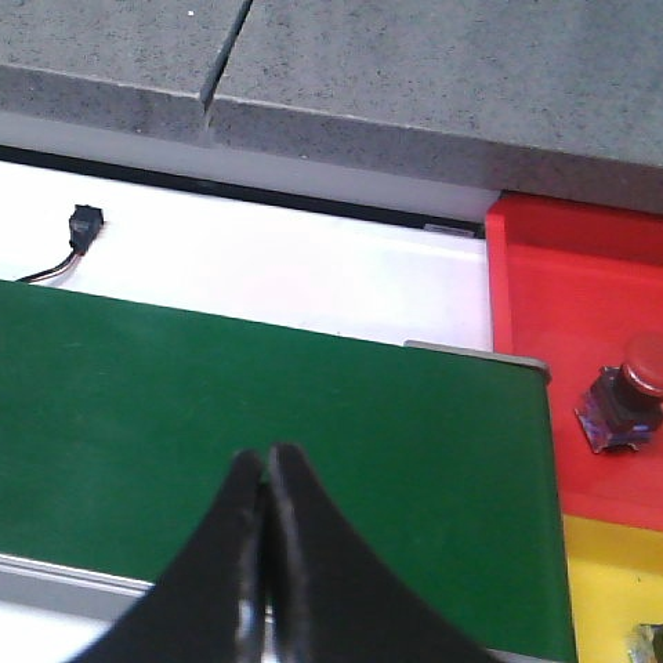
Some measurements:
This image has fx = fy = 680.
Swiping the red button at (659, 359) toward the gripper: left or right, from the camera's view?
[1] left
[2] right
1
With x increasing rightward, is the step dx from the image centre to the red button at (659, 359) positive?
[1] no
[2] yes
2
